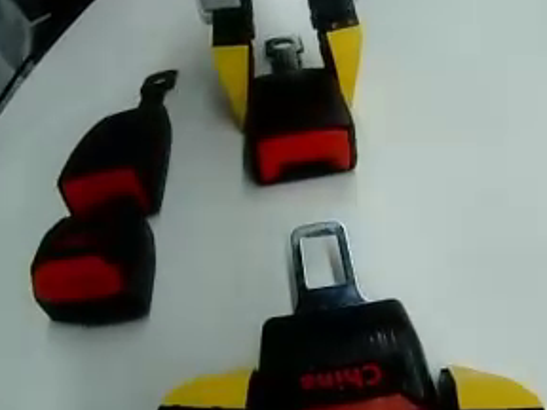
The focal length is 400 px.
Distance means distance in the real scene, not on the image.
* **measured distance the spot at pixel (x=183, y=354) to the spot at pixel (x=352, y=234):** 8.9 cm
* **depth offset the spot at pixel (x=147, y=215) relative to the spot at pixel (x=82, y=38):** -25.5 cm
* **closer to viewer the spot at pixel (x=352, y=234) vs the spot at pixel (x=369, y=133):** the spot at pixel (x=352, y=234)
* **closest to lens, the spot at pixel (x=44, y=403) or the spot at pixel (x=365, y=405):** the spot at pixel (x=365, y=405)
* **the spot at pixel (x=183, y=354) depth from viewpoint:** 14.6 cm
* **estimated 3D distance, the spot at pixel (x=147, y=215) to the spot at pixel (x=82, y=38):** 38.5 cm
